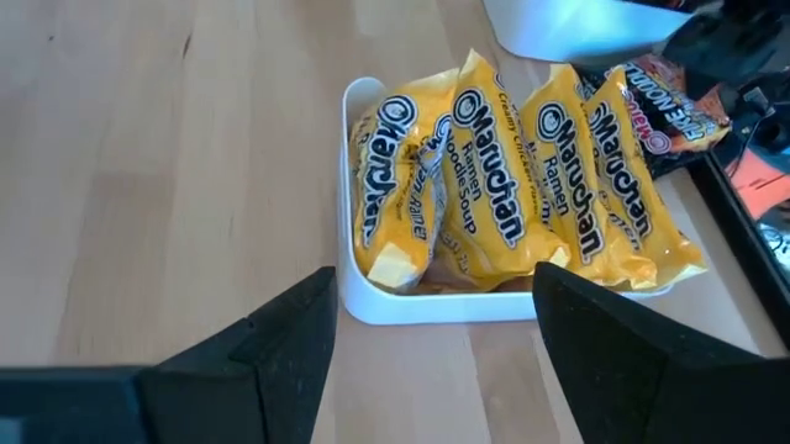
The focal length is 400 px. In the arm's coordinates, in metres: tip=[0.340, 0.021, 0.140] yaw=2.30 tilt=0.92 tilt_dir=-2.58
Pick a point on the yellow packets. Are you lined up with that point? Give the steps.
Yellow packets: at (495, 185)
Going straight down, the gripper lands at: (354, 382)
Offset right in the image ~ 0.056 m
Offset up in the image ~ 0.085 m
Image right, in the arm's axes = (cos(yaw), sin(yaw)) = (cos(2.30), sin(2.30)) = (-0.666, 0.746)
Image up, in the arm's axes = (-sin(yaw), cos(yaw)) = (-0.746, -0.666)
Move = offset right * image right + offset up * image up = 0.056 * (-0.666, 0.746) + 0.085 * (-0.746, -0.666) = (-0.101, -0.015) m
New position = tip + move = (0.340, 0.021) + (-0.101, -0.015) = (0.239, 0.006) m
Distance to move = sqrt((-0.101)**2 + (-0.015)**2) = 0.102 m
Lined up (within 0.02 m)? 0.102 >= 0.02, so no
